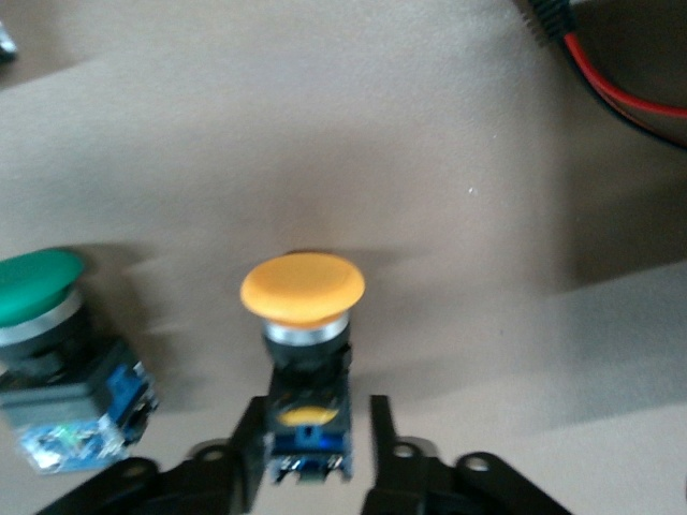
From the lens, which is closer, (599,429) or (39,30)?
(39,30)

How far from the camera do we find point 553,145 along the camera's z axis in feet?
0.446

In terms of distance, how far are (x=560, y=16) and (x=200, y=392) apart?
7.26 inches

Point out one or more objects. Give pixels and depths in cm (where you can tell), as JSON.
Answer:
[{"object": "orange-yellow button", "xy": [303, 291], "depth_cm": 12.5}, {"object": "red wire", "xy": [618, 92]}, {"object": "green button", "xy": [43, 323], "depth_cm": 12.9}]

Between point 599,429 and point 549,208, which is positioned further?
point 599,429

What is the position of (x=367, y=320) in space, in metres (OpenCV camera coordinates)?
(0.008, 0.023, 0.163)

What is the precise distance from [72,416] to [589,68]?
7.90 inches

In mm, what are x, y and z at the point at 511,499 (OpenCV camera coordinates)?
(38, 54, 94)

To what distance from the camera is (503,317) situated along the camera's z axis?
0.534ft

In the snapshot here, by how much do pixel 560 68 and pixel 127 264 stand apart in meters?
0.160

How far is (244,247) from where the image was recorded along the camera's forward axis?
0.490ft

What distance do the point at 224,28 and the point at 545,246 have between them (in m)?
0.128

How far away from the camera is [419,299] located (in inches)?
6.27

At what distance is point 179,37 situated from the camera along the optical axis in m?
0.121

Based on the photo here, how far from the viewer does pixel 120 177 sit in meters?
0.138

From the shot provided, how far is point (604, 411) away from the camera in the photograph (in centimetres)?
18.3

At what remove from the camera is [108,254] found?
15.0cm

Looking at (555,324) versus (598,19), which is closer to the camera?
(598,19)
